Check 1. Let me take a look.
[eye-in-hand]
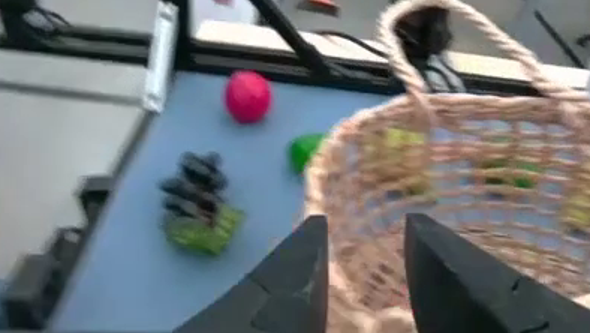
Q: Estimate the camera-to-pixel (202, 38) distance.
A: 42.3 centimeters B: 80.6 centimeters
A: B
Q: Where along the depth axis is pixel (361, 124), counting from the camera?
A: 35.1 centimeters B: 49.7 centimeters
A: A
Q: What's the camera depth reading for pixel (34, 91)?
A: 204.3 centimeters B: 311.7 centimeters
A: A
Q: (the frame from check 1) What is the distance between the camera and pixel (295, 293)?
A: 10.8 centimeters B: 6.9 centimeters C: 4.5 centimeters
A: B
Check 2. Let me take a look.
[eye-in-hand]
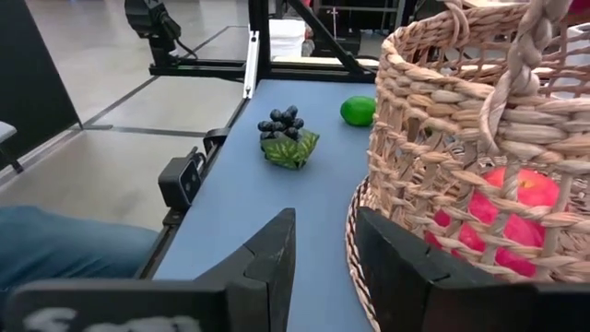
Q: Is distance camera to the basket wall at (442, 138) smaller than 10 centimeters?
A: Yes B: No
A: B
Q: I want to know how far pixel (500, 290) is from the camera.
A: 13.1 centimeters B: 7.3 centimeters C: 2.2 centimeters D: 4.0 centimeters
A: D
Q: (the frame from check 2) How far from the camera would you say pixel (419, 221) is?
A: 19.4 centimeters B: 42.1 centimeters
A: A
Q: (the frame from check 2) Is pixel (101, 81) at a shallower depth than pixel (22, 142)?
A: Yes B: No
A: B
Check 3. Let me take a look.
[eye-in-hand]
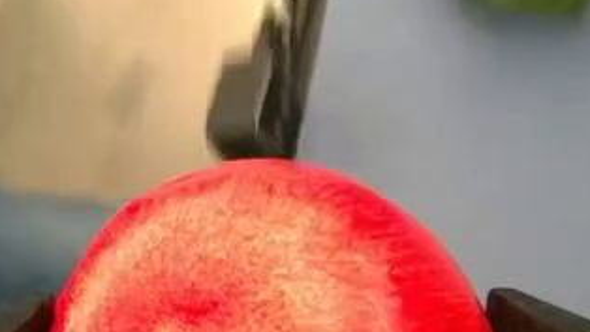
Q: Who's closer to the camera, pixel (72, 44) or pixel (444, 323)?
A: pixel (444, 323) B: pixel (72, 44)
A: A
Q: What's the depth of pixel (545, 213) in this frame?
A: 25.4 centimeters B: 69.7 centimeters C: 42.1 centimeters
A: A
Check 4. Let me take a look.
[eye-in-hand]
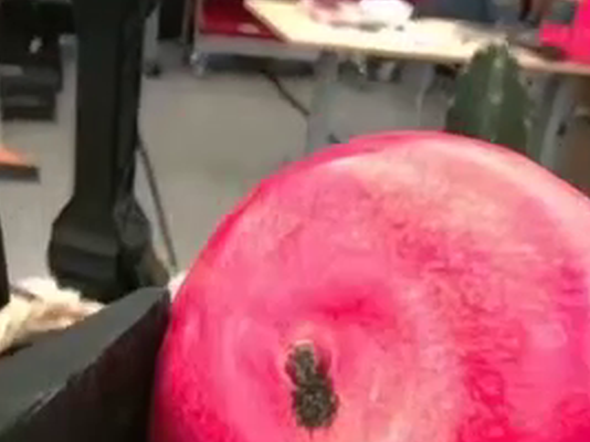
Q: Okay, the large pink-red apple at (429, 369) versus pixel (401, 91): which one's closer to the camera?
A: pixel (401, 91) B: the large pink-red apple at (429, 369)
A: B
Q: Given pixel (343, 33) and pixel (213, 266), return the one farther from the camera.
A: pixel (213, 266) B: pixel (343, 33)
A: B
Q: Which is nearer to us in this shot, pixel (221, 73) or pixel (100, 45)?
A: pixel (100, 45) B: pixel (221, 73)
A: A
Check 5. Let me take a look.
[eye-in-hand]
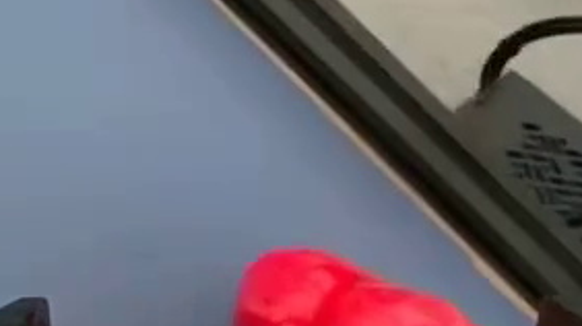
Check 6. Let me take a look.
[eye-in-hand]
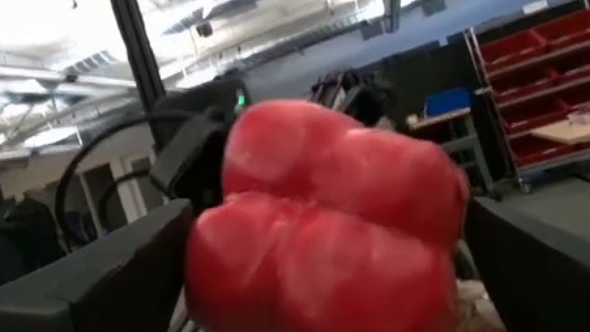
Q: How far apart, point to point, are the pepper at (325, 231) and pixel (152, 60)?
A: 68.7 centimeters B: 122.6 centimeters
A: A
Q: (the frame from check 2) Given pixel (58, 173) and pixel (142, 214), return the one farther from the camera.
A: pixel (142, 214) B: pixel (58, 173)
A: B
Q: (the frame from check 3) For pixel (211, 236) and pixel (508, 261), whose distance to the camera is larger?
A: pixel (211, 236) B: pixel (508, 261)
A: B
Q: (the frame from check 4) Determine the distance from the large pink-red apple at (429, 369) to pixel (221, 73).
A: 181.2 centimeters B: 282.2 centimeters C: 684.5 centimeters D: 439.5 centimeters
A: D
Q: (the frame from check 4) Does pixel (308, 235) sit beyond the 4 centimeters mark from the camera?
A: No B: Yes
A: B
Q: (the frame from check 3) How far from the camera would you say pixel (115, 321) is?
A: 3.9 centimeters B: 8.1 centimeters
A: B
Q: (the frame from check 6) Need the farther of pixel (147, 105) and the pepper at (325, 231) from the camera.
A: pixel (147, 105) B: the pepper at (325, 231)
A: A
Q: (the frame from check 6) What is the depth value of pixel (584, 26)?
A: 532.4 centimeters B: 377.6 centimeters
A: B
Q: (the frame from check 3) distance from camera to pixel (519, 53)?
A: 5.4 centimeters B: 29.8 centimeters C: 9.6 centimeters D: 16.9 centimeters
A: B
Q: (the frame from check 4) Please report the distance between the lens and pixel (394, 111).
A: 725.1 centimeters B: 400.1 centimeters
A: B
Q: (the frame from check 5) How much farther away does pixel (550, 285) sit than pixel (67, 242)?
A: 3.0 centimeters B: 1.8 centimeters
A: A
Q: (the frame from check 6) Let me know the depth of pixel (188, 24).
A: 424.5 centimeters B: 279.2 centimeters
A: A
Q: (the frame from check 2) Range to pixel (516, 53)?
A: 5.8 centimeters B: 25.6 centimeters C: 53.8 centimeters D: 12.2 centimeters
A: D
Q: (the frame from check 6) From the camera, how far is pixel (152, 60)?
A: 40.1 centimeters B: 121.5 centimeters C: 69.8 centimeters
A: C
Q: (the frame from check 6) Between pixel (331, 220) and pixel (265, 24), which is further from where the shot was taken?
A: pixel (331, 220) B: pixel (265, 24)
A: B
